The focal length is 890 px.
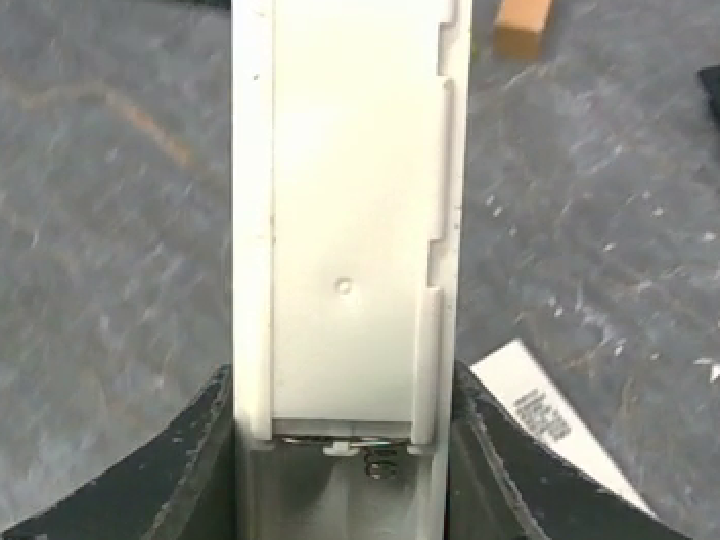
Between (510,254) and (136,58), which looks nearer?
(510,254)

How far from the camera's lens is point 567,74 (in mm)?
475

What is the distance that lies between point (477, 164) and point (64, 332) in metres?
0.218

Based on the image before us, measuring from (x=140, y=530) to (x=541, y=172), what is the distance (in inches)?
15.28

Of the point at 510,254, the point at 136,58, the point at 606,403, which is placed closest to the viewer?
the point at 606,403

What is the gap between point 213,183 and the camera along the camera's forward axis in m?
0.454

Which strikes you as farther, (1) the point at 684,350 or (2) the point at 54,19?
(2) the point at 54,19

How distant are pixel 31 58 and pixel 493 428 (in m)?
0.467

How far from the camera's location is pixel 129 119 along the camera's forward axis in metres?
0.478

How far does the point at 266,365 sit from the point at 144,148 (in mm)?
376

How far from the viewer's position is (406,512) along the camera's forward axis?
12.0 centimetres

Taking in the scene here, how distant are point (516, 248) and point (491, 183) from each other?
39 millimetres

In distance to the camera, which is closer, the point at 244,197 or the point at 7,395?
the point at 244,197

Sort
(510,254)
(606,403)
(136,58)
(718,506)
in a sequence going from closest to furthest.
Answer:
(718,506)
(606,403)
(510,254)
(136,58)

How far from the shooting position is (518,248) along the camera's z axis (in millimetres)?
424

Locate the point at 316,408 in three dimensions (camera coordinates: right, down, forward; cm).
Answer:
(-0.6, 1.8, 11.5)

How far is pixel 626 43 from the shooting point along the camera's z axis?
483 mm

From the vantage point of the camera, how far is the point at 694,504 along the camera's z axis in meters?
0.360

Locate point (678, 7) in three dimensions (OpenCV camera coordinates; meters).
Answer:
(0.177, -0.146, 0.494)

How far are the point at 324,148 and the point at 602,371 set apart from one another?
309mm

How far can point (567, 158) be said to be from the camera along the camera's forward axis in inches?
17.62

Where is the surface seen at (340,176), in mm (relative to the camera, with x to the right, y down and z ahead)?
(-2, -11, 110)

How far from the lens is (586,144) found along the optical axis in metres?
0.452
